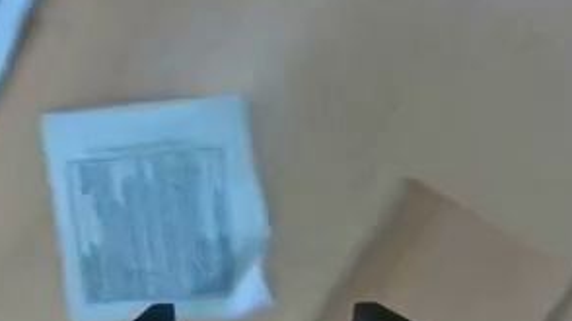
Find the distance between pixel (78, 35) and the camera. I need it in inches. About 5.5 inches
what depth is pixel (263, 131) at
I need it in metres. About 0.141 metres
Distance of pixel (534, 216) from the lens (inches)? About 5.6 inches
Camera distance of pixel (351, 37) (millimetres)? About 139 millimetres
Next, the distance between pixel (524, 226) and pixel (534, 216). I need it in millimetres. About 3 millimetres
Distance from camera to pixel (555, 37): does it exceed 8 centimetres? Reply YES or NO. YES
